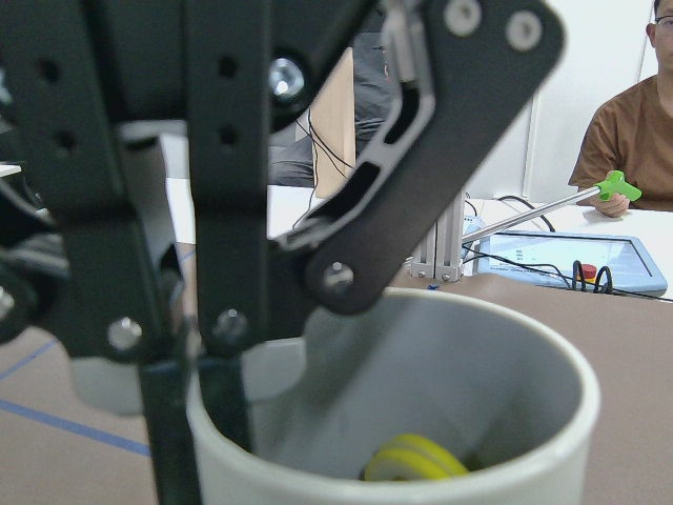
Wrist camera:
**Quick one: depth of the cup at [420, 422]?**
146 millimetres

**Let me know the depth of point [235, 145].**
80 millimetres

**From the camera's point of view, is point [279, 318] or point [75, 158] farther away?**
Point [279, 318]

**Range to point [81, 146]?**
77 millimetres

**Estimate the distance that separates point [81, 146] and the cup at [420, 422].**
117 millimetres

**At what distance from the camera does point [24, 301] appear?**
86 millimetres

**Say the depth of point [495, 392].**
132 millimetres

**For the log: distance between point [75, 158] and point [279, 318]?**
47 millimetres

